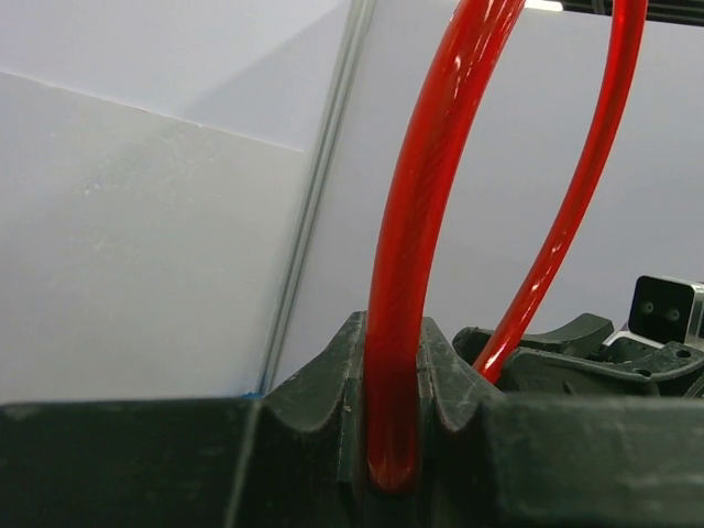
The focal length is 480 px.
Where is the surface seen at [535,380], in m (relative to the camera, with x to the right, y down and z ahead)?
(0.087, 0.055, 0.218)

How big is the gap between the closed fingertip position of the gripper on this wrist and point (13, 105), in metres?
0.606

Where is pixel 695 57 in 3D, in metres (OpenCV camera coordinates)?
(0.507, -0.305, 0.650)

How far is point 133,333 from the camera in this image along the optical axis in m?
0.799

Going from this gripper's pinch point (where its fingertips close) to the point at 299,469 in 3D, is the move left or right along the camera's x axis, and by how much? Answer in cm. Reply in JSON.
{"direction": "left", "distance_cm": 1.7}

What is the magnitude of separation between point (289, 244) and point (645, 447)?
102.1 centimetres

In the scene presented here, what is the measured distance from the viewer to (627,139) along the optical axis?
0.702 m

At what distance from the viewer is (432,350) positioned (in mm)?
106

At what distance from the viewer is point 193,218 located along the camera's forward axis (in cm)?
81.6

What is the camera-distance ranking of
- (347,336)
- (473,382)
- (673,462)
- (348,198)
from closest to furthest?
(673,462) → (473,382) → (347,336) → (348,198)

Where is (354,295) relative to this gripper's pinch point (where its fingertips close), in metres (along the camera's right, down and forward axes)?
(-0.003, 0.046, 0.844)

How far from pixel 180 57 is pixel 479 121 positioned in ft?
1.606

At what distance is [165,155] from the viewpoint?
737 millimetres

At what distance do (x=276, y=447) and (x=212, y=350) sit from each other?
96.3 cm

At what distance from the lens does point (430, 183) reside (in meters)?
0.099

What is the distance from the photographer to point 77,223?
670mm

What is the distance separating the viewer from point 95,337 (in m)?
0.745

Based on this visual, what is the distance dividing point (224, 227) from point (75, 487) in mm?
874

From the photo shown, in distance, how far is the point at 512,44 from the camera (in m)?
0.793

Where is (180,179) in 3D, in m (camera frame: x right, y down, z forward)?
(-0.265, -0.132, 0.771)

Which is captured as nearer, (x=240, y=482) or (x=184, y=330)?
(x=240, y=482)

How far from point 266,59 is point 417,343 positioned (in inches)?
32.27

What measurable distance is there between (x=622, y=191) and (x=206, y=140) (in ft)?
2.185

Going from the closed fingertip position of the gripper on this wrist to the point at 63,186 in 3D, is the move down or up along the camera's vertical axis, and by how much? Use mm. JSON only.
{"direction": "up", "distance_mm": 118}

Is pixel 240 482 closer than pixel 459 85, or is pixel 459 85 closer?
pixel 240 482

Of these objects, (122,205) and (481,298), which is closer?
(122,205)

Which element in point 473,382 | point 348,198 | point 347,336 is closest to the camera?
point 473,382
